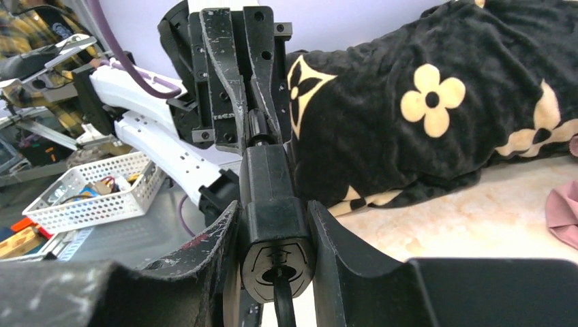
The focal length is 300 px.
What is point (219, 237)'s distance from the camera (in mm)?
95

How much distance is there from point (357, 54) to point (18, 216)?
3257mm

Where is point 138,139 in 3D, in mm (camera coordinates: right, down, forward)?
(-245, -43, 477)

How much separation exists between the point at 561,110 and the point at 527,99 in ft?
0.191

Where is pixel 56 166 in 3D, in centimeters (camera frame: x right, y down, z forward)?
(-218.1, 0.8, 272.6)

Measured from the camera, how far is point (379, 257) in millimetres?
79

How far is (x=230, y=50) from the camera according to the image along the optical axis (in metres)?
0.194

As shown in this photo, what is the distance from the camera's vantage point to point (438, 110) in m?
0.470

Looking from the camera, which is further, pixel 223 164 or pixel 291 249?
pixel 223 164

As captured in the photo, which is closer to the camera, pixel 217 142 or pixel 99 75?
pixel 217 142

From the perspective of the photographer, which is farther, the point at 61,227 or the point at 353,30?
the point at 61,227

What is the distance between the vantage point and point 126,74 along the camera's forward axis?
42.0cm

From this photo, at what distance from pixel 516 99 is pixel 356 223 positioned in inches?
12.71

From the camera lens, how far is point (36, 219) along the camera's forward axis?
2.350ft

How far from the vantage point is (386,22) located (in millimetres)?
627

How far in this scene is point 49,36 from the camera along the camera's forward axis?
116.5 centimetres

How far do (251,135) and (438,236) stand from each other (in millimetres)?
423

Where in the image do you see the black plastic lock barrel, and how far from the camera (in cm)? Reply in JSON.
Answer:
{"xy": [271, 177], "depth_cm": 11.6}
